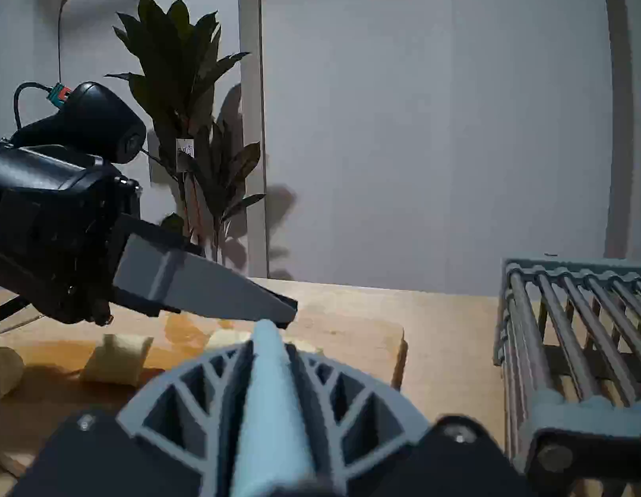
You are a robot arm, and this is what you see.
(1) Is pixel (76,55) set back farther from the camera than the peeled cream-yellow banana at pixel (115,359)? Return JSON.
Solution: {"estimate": true}
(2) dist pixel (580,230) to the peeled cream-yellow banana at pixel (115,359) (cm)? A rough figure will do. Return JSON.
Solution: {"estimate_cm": 142}
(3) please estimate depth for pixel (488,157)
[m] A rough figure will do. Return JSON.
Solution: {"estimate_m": 1.29}
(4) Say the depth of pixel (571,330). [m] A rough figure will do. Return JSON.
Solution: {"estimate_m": 0.18}
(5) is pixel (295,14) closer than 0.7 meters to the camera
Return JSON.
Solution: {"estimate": false}
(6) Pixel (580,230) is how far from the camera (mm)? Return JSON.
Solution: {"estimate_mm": 1249}
